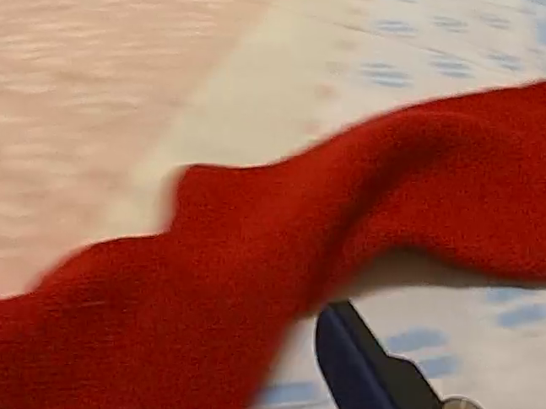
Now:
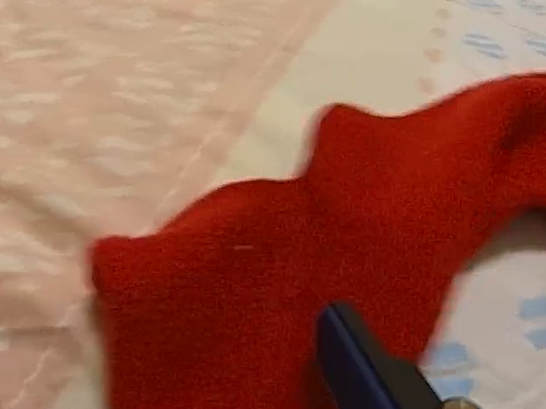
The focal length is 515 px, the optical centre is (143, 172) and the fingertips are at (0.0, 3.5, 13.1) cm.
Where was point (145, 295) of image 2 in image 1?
[9, 346]
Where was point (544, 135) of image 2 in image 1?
[421, 169]
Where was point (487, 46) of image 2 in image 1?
[387, 75]
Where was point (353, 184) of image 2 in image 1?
[199, 239]
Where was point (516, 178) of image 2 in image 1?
[380, 218]
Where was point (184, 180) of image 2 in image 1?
[59, 240]
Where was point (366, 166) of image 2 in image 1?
[215, 221]
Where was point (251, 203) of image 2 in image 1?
[98, 265]
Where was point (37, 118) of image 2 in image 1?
out of view
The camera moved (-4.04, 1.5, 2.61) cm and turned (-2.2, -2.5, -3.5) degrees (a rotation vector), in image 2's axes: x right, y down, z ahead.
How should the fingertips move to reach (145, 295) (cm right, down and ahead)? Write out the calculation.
In image 1: (9, 346)
Lens distortion: too large to triangulate
Depth ≈ 11.6 cm
Right of the camera = (x − centre x) × depth ÷ focal length = (145 − 143) × 11.6 ÷ 515 = 0.0 cm
Down from the camera = (y − centre y) × depth ÷ focal length = (295 − 172) × 11.6 ÷ 515 = 2.8 cm
From the fingertips = (right, down, depth) − fingertips = (0.0, 2.8, 11.6) − (0.0, 3.5, 13.1) = (0.0, -0.7, -1.5) cm
Between the fingers? maybe
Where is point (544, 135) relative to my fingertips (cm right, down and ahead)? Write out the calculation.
In image 1: (421, 169)
Lens distortion: too large to triangulate
Depth ≈ 18.3 cm
Right of the camera ≈ 18.3 cm
Down from the camera ≈ -1.7 cm
From the fingertips = (right, down, depth) − fingertips = (18.3, -1.7, 18.3) − (0.0, 3.5, 13.1) = (18.3, -5.2, 5.2) cm
Between the fingers? no
